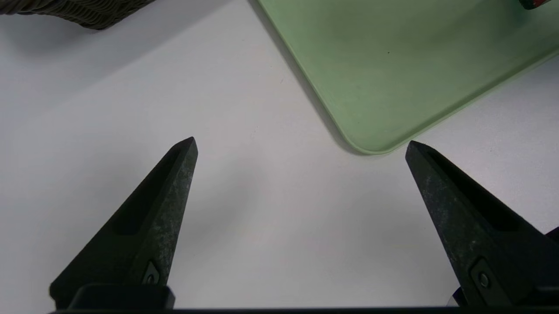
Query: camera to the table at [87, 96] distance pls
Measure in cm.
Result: 29.9 cm
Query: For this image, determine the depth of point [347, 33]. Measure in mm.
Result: 292 mm
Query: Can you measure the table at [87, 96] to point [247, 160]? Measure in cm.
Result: 18.7 cm
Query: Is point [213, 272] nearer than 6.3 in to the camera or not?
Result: no
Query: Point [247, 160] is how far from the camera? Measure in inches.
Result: 11.2 in
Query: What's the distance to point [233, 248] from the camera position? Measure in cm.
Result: 27.5 cm
